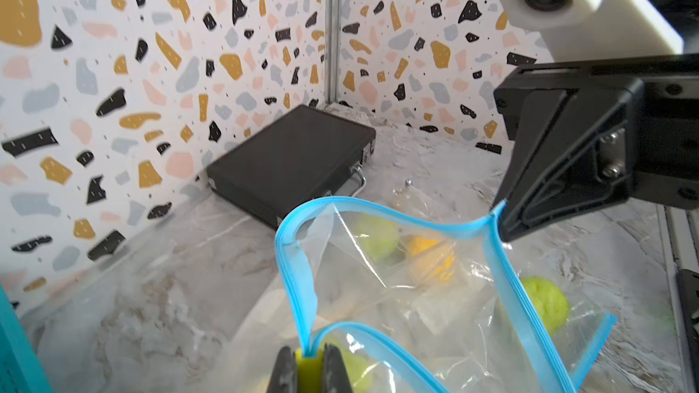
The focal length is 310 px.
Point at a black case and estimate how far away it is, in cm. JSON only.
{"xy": [296, 162], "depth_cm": 56.9}
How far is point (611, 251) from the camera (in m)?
0.496
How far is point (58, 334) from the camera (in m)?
0.409
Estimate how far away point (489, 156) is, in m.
0.681
